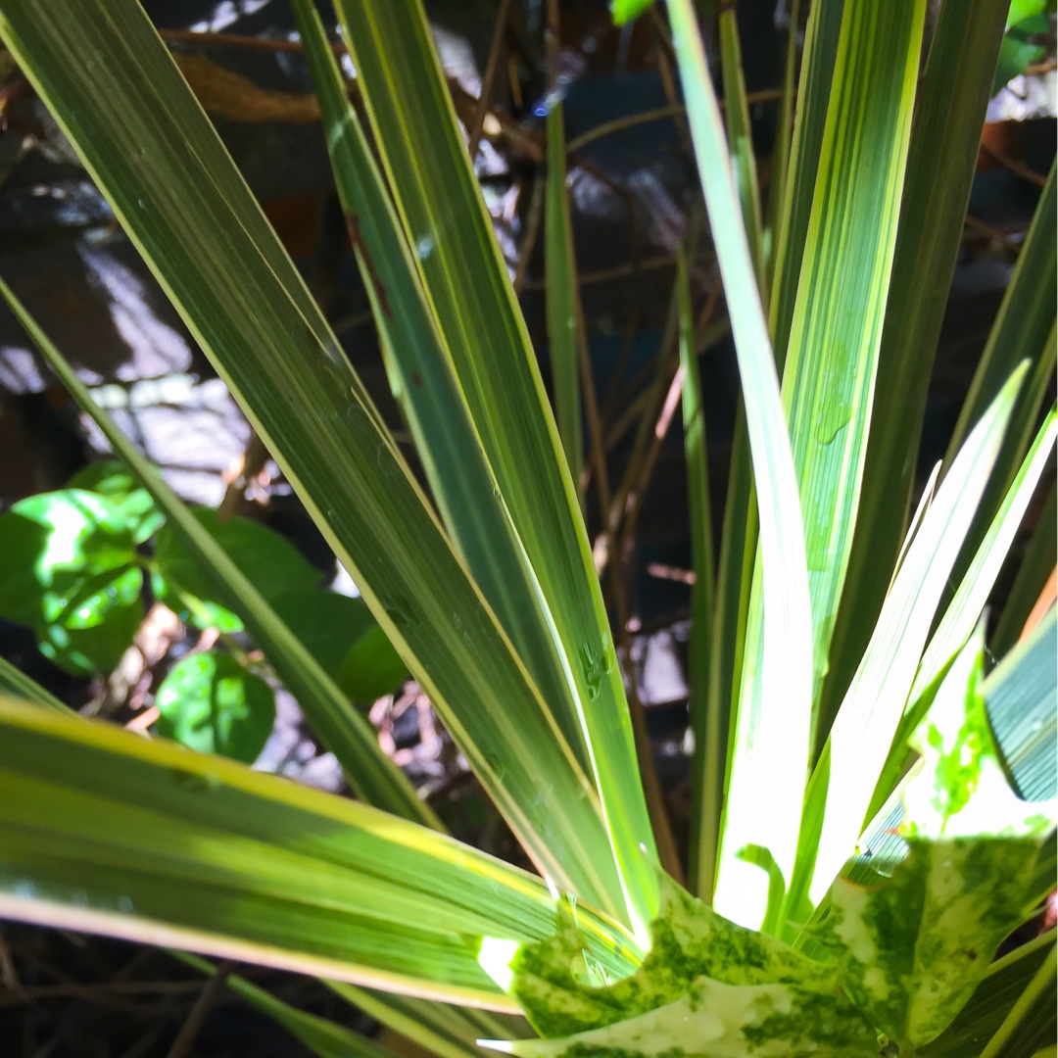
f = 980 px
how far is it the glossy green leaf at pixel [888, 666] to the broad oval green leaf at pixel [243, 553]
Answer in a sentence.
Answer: The distance separating the glossy green leaf at pixel [888, 666] and the broad oval green leaf at pixel [243, 553] is roughly 11 in.
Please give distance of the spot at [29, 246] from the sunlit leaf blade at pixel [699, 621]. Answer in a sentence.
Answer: The distance from the spot at [29, 246] to the sunlit leaf blade at pixel [699, 621] is 16 in.
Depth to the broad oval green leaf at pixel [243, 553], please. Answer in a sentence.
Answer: The broad oval green leaf at pixel [243, 553] is at a depth of 17 in.
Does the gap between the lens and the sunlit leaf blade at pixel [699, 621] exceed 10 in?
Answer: Yes.
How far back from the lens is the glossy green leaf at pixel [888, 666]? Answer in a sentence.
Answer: Looking through the camera, the glossy green leaf at pixel [888, 666] is about 12 in away.
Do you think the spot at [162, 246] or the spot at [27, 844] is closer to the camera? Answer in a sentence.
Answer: Depth-wise, of the spot at [162, 246] and the spot at [27, 844], the nearer is the spot at [27, 844].
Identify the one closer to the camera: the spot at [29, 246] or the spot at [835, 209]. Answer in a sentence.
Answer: Looking at the spot at [29, 246] and the spot at [835, 209], the camera sits closer to the spot at [835, 209].
